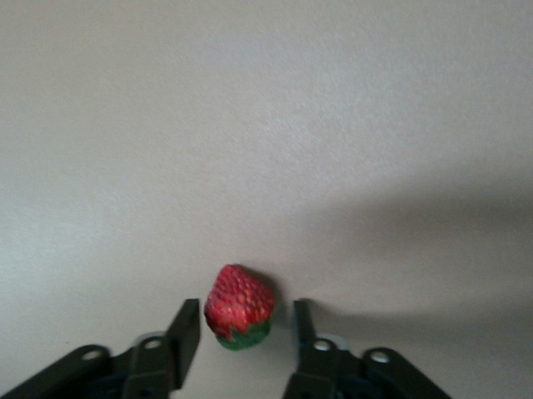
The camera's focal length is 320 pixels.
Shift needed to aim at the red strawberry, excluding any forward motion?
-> Left 3mm / up 13mm.
